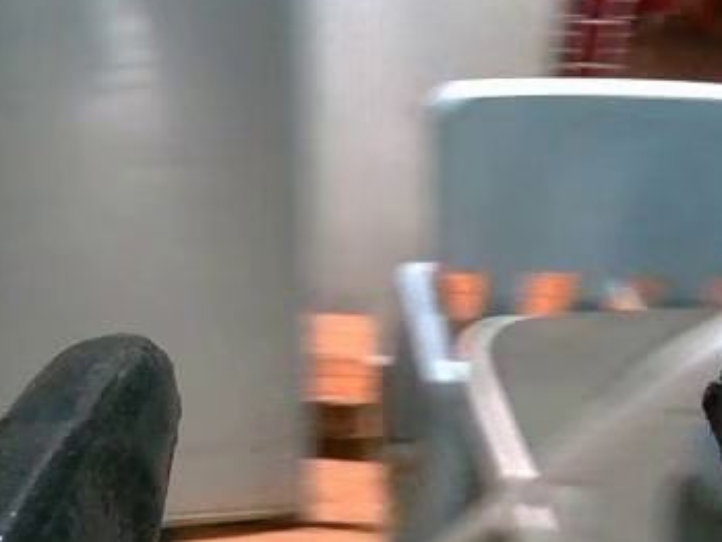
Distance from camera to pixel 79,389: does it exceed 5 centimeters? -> Yes
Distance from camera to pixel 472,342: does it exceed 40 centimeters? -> Yes
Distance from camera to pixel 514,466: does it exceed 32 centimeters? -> Yes
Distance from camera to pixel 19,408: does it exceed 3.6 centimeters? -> Yes
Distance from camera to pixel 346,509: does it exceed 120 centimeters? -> No
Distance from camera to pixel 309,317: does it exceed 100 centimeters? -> No
